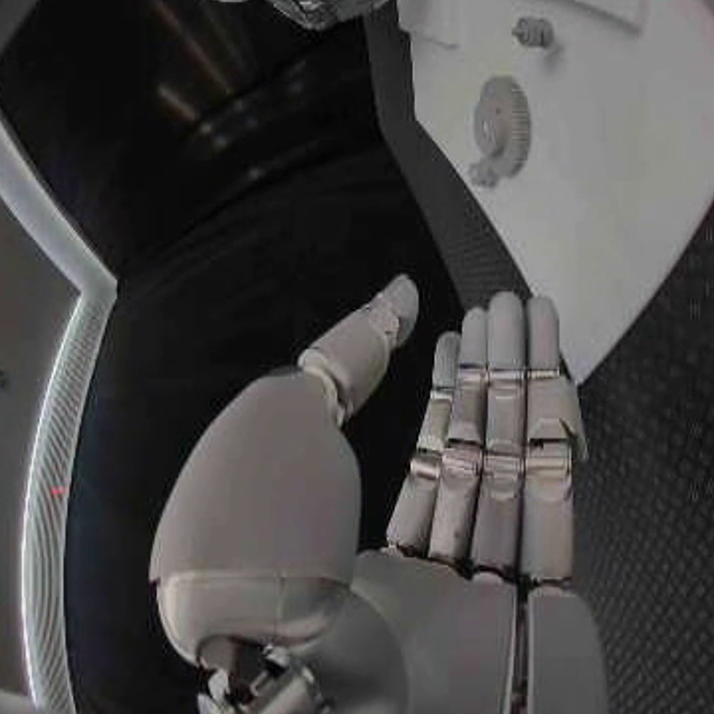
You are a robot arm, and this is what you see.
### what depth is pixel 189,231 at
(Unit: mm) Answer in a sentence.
The range from the camera to pixel 189,231 is 1870 mm.

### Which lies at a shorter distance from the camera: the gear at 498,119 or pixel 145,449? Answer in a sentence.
Comparing the gear at 498,119 and pixel 145,449, the smaller distance from the camera belongs to the gear at 498,119.

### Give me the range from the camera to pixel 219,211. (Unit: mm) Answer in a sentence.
Seen from the camera, pixel 219,211 lies at a depth of 1849 mm.

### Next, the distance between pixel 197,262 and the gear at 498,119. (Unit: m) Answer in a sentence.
A string stretched from pixel 197,262 to the gear at 498,119 would measure 1.894 m.

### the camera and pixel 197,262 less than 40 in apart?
No

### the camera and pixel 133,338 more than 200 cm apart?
No

